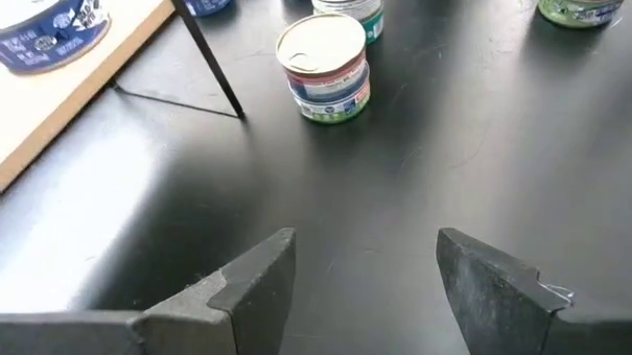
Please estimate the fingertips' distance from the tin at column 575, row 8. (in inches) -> approximately 16.4 in
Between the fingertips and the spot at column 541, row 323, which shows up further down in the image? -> the spot at column 541, row 323
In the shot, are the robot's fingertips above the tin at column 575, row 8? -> no
